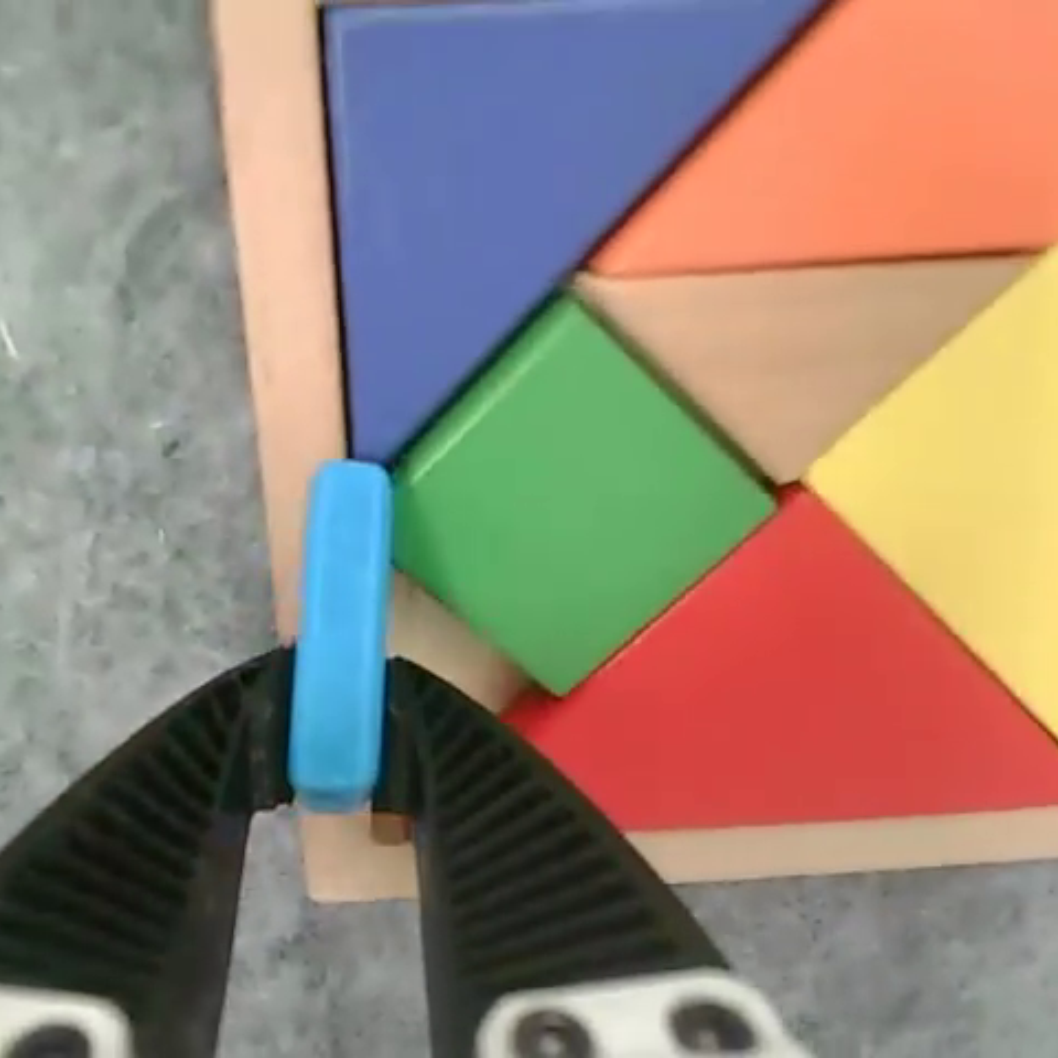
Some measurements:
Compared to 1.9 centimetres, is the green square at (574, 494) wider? Yes.
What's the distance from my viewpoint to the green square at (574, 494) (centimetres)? I'd say 11.9 centimetres.
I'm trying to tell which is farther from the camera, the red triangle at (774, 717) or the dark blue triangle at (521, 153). I think the red triangle.
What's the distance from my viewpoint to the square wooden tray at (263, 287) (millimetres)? That's 109 millimetres.
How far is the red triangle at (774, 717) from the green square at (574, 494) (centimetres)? Around 4.3 centimetres.
